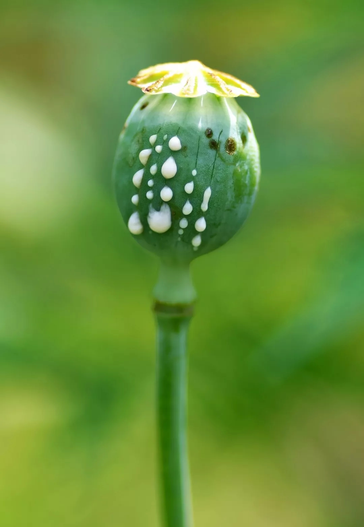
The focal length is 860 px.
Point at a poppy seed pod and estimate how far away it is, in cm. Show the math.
Pixel: (185, 162)
Opposite edges: (178, 263), (193, 60)
Span in the image = √((193 − 178)² + (263 − 60)²) = 204 px
Physical span ≈ 5.1 cm
Distance = focal length × physical span / span in the image = 860 × 5.1 / 204 = 21.5 cm
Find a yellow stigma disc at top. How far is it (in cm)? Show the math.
Pixel: (190, 80)
Opposite edges: (132, 78), (253, 88)
Span in the image = √((253 − 132)² + (88 − 78)²) = 121 px
Physical span ≈ 3.1 cm
Distance = focal length × physical span / span in the image = 860 × 3.1 / 121 = 22.0 cm
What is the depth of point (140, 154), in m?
0.217
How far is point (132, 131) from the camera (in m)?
0.221
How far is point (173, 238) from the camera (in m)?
0.225
